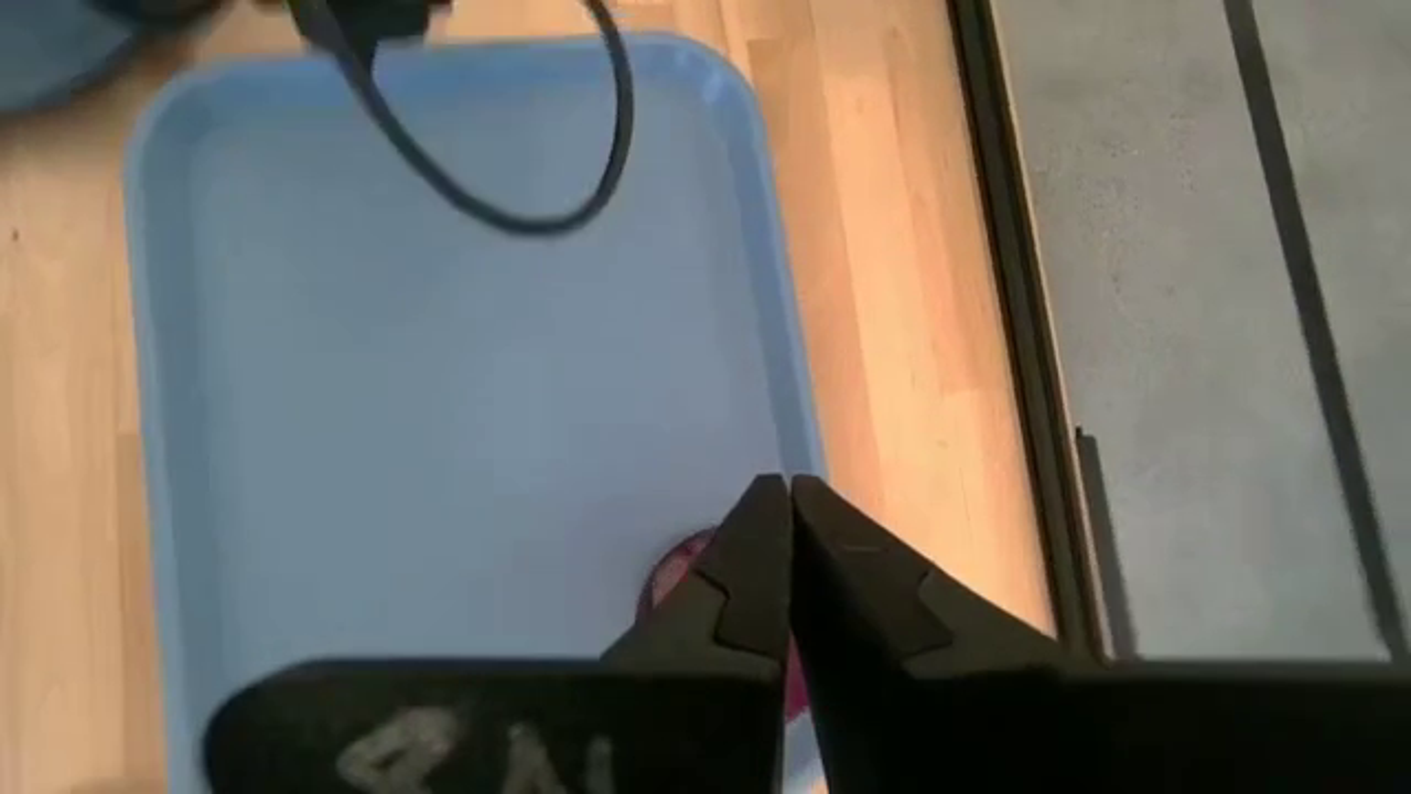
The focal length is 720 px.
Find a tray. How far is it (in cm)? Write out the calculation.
Position in the image: (464, 409)
Endpoints: (143, 432), (807, 381)
Size in the image = sqrt((807 - 143)^2 + (432 - 381)^2) = 666 px
True size ≈ 35.0 cm
Distance from the camera = focal length * true size / size in the image = 720 * 35.0 / 666 = 37.8 cm
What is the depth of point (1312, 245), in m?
1.535
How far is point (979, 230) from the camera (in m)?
0.473
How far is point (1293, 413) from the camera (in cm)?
146.8
